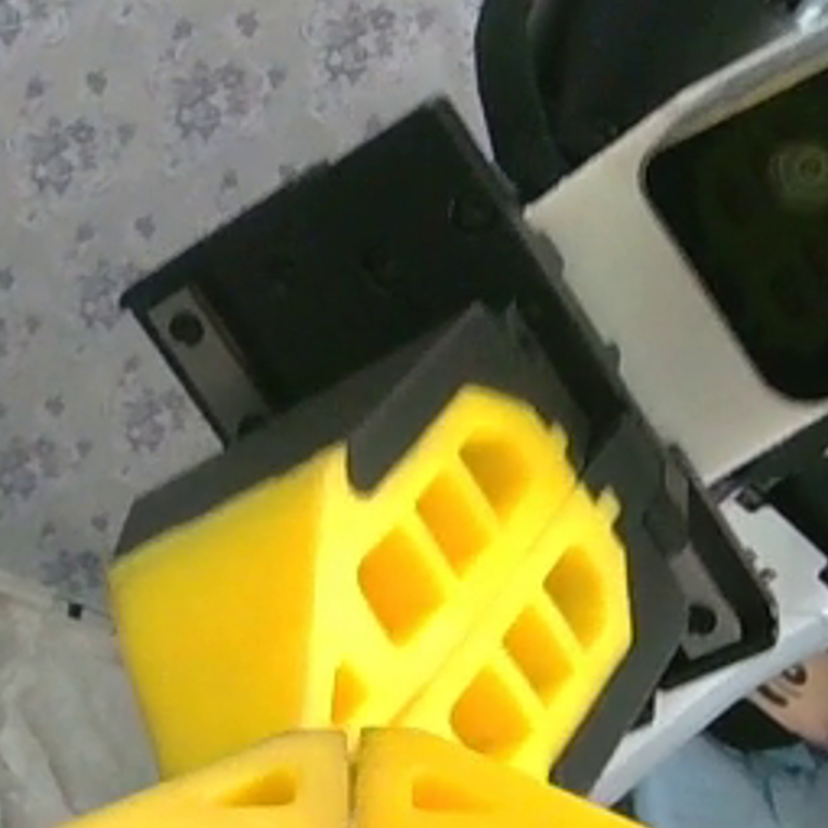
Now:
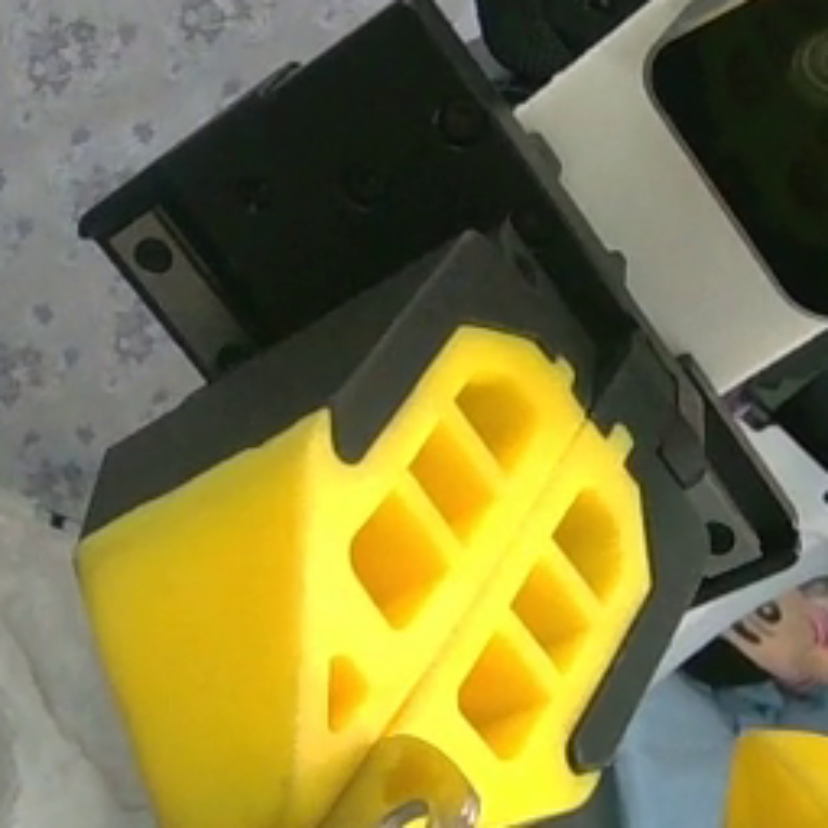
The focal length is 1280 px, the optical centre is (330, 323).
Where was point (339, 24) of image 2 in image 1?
[334, 117]
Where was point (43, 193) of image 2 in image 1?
[50, 289]
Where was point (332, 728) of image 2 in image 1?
moved
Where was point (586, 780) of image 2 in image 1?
moved
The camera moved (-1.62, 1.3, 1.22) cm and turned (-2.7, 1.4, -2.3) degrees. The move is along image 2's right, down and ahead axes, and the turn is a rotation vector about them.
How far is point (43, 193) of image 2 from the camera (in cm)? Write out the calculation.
Same point in image 1: (50, 289)
Lens distortion: small
Corrected for the turn = (50, 289) rotated by (2.7, -1.4, 2.3) degrees = (19, 216)
Parallax in x = 19 - 43 = -24 px
Pixels from centre = 19 - 330 = -311 px
Depth = (focal length × move right - pixels from centre × move ahead) / parallax = (1280 × (-1.62) - (-311) × 1.22) / (-24) = (-2073.6 - (-379.42)) / (-24) = -1694.18 / (-24) = 70.6 cm
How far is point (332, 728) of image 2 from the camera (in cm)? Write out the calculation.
Same point in image 1: it moved, so can't triangulate
Depth by eye ≈ 11.2 cm
